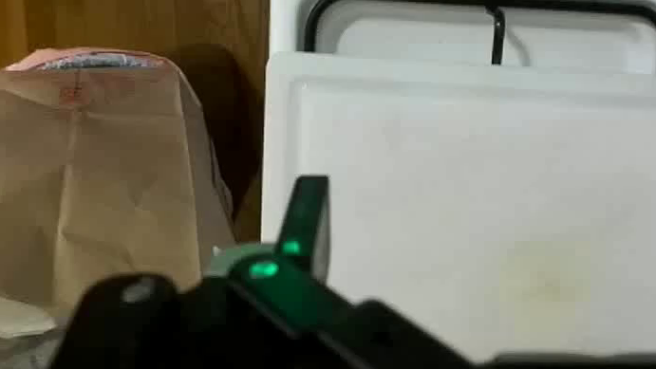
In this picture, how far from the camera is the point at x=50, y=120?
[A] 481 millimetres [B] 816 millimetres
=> [B]
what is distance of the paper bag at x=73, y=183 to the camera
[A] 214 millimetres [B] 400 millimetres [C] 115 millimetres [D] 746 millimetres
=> [D]
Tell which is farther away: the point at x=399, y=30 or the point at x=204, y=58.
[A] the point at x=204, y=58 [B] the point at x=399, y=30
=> [A]
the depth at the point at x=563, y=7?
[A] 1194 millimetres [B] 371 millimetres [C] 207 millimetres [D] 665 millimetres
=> [B]
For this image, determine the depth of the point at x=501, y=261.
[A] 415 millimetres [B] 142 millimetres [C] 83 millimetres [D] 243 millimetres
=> [A]
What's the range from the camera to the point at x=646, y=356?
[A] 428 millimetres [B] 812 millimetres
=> [A]
